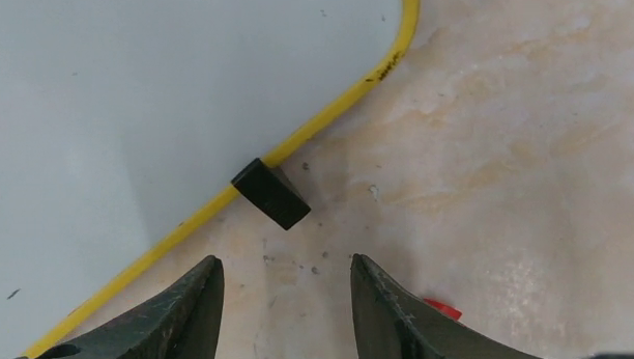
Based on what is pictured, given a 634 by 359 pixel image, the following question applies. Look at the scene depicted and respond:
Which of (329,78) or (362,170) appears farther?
(362,170)

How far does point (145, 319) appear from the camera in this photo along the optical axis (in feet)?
0.286

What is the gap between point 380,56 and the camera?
15.4 centimetres

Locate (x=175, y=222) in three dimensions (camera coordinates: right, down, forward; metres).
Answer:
(-0.053, 0.016, 0.165)

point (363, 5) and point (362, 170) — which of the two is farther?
point (362, 170)

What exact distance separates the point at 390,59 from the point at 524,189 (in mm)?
71

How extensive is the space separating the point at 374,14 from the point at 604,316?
0.131m

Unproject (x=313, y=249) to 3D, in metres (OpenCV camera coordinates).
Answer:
(-0.002, 0.029, 0.182)

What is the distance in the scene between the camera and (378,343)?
0.314ft

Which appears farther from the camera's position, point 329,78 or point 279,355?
point 279,355

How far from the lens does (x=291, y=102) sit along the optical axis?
15.5 cm

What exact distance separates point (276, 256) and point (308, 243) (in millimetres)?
15

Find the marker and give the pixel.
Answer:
[443,307]

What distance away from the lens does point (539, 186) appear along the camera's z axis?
6.68 inches

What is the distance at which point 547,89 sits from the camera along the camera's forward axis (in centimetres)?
17.5

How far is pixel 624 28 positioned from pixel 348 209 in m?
0.123

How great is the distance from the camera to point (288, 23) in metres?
0.144

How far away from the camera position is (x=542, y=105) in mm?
175
